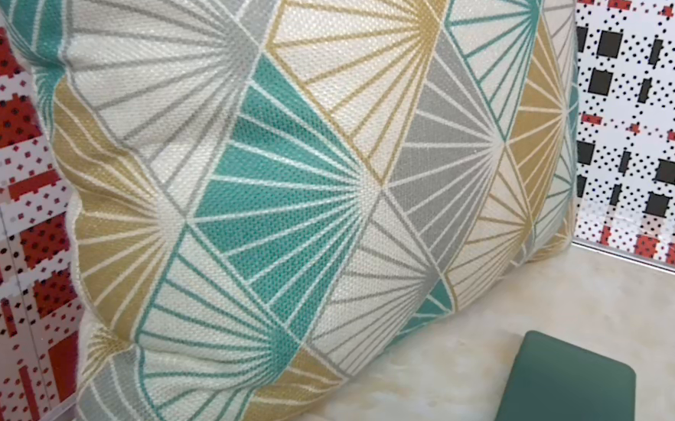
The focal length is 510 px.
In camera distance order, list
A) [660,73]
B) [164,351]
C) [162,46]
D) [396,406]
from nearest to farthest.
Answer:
[162,46]
[164,351]
[396,406]
[660,73]

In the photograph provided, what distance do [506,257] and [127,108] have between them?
8.56 inches

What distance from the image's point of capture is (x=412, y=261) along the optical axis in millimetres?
253

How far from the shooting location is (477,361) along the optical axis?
12.96 inches

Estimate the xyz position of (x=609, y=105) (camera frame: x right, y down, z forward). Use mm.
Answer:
(258, -93, 449)

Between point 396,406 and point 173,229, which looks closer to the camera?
point 173,229

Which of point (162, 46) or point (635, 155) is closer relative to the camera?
point (162, 46)

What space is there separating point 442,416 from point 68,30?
0.251 m

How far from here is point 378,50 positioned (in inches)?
8.41

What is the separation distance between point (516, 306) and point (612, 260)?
12.4 cm

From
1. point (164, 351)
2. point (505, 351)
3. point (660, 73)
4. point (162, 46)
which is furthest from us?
point (660, 73)

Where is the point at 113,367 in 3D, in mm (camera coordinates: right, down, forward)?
(-95, 64, 250)

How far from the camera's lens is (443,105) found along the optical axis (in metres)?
0.233

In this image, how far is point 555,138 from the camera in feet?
0.997

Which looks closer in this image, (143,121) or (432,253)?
(143,121)

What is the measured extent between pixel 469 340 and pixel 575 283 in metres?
0.121

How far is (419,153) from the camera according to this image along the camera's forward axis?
232 millimetres

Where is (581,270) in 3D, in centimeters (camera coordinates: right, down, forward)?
(20.9, 4.8, 41.6)

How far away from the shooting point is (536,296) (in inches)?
15.21

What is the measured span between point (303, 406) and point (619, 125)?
1.230ft

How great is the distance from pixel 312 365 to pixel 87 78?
0.486ft

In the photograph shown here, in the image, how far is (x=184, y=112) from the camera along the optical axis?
0.684 feet

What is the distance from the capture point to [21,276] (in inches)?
12.66
